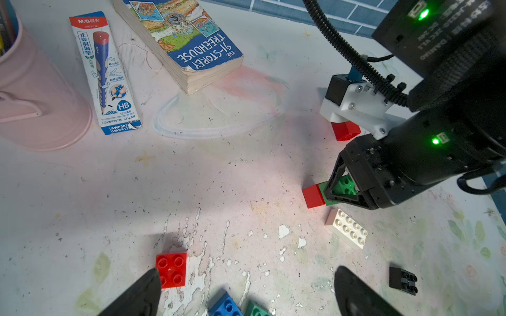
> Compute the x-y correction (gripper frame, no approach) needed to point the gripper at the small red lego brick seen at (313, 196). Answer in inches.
4.2 in right; 3.1 in down
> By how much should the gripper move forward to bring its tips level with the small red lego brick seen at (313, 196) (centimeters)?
17.3 cm
